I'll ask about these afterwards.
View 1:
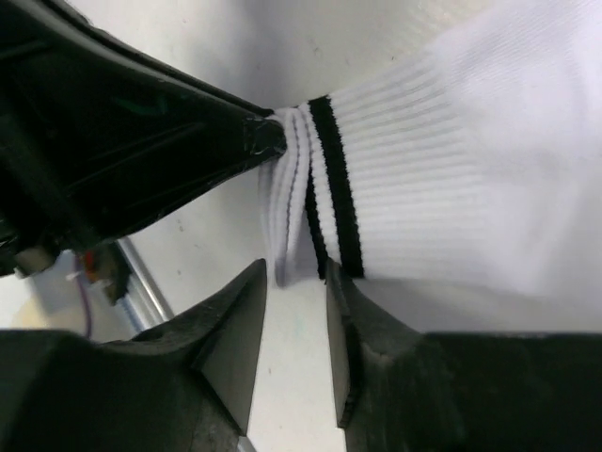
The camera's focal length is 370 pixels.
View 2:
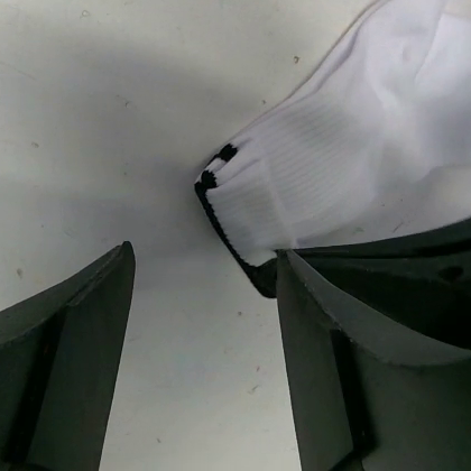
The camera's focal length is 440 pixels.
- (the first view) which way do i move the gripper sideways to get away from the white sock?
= left
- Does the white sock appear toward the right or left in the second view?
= right
